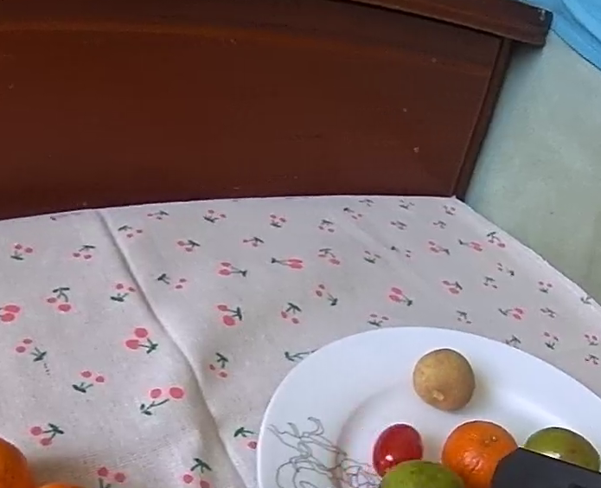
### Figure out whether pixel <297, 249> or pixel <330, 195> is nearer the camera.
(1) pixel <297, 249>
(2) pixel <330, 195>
1

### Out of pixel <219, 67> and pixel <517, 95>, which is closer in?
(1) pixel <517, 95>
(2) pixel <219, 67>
2

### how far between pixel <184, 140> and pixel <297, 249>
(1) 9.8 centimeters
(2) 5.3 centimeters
1

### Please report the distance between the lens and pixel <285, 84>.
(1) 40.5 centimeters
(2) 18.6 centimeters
1

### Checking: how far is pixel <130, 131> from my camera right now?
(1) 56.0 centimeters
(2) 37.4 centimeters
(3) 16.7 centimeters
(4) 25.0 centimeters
2

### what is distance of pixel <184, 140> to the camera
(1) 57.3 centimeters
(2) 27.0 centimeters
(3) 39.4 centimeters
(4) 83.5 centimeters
3

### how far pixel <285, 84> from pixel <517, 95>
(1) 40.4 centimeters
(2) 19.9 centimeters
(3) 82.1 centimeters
2

